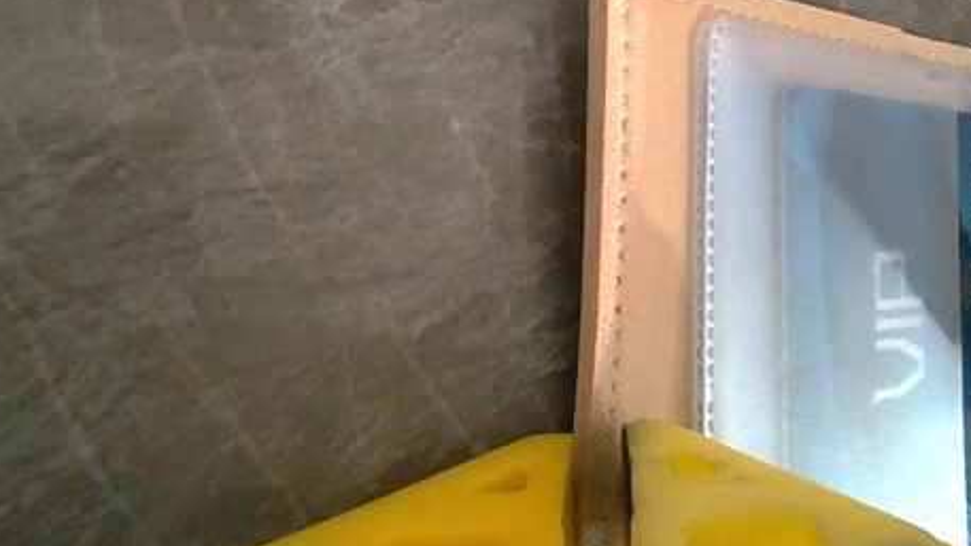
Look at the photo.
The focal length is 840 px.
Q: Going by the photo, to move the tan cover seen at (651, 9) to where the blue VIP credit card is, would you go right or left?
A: right
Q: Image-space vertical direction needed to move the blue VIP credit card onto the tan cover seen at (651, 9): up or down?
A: up
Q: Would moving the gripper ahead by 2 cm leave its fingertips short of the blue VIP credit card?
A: yes
